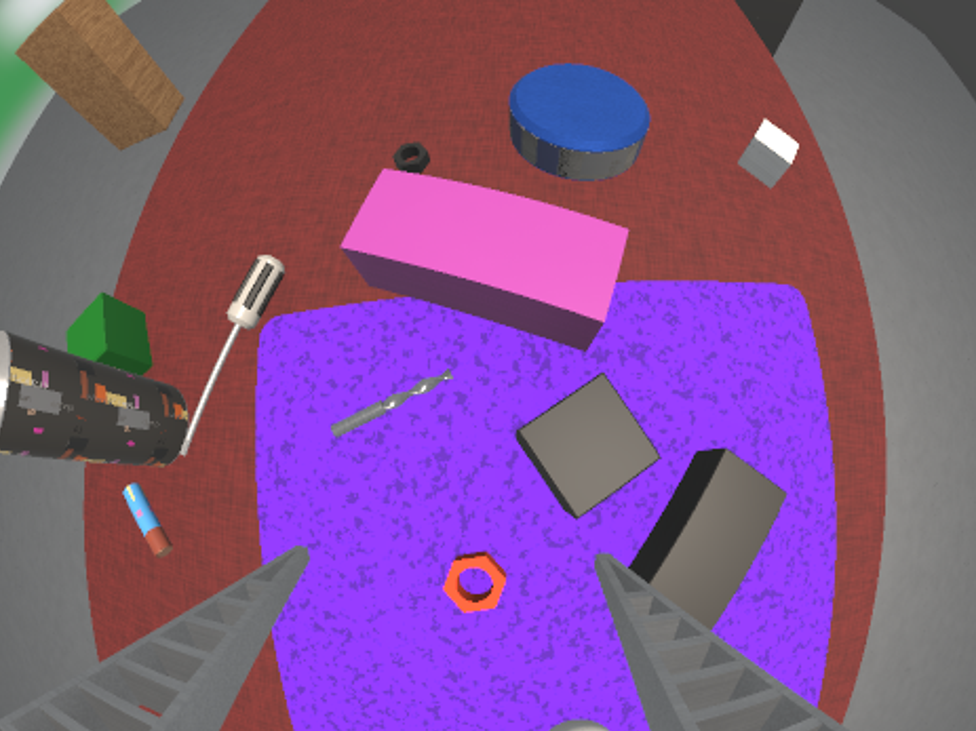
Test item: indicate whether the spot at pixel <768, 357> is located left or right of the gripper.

Right.

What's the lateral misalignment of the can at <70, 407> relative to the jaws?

Left 6.9 inches.

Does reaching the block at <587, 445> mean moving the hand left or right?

Right.

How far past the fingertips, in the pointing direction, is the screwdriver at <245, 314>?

4.1 inches.

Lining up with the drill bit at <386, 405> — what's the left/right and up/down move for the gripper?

Left 1.5 inches / up 1.1 inches.

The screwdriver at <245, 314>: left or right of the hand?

Left.

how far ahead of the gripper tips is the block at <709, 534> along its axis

1.4 inches.

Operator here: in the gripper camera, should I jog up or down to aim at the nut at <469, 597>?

Down.

